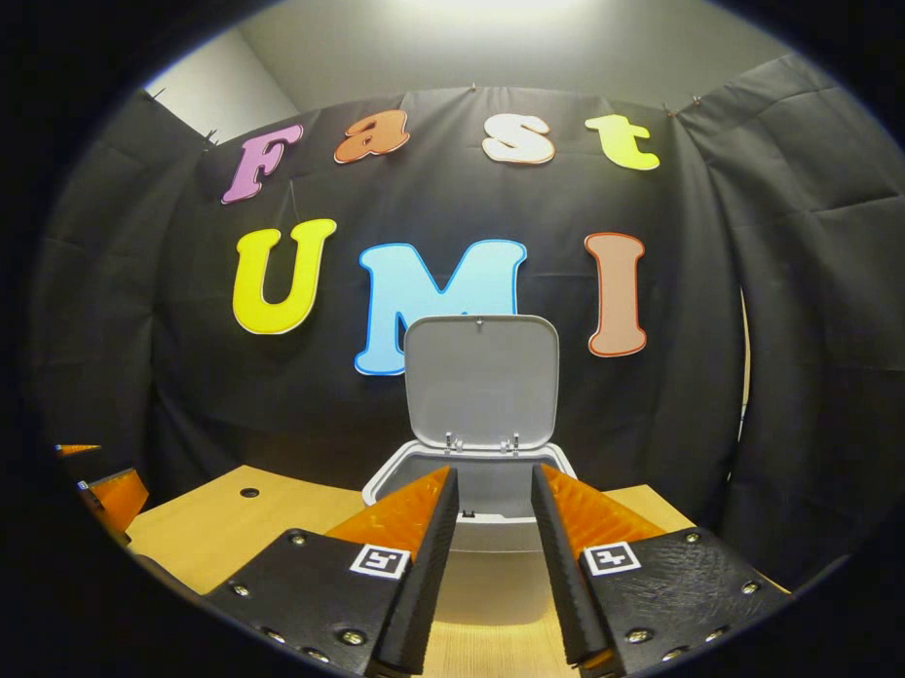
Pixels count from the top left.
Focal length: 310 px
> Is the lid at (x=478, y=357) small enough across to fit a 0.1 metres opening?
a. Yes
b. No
b
